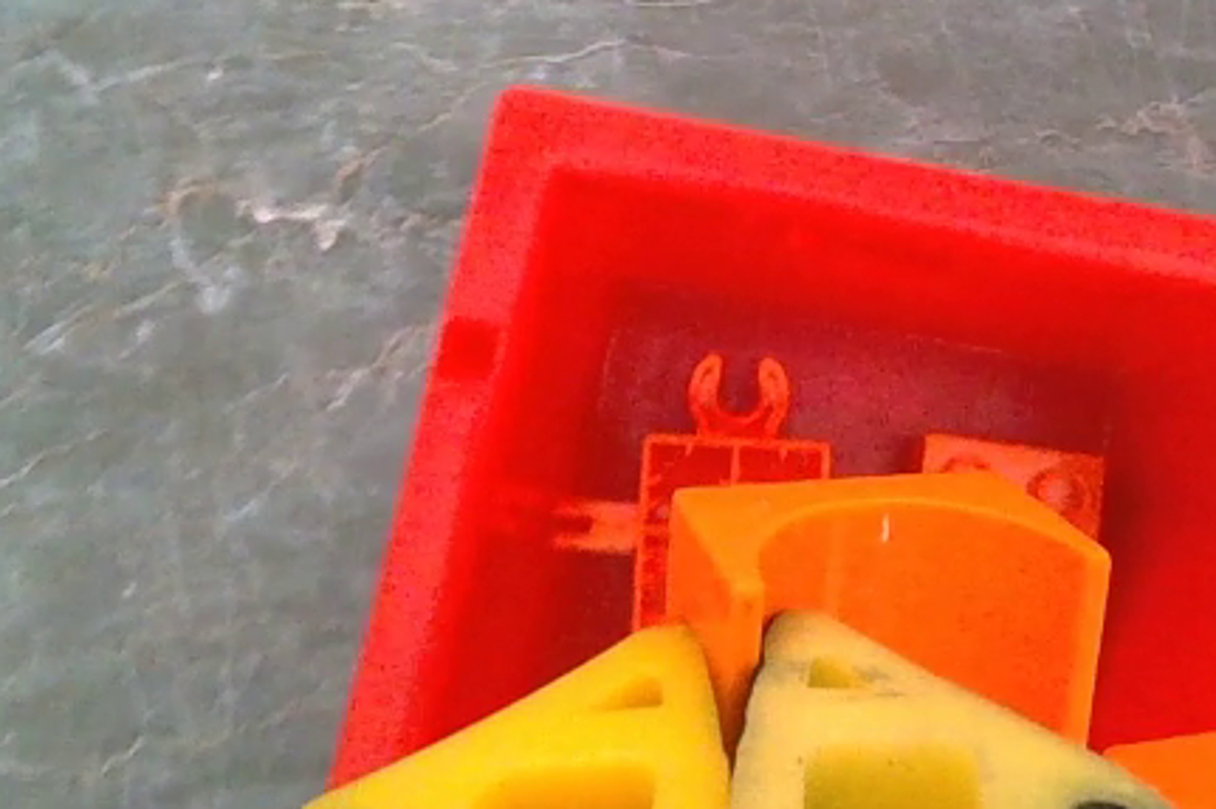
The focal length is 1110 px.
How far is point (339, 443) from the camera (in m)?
0.213
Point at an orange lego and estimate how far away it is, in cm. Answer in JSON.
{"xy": [952, 567], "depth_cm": 9.9}
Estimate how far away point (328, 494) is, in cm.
21.1
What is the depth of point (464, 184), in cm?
22.2
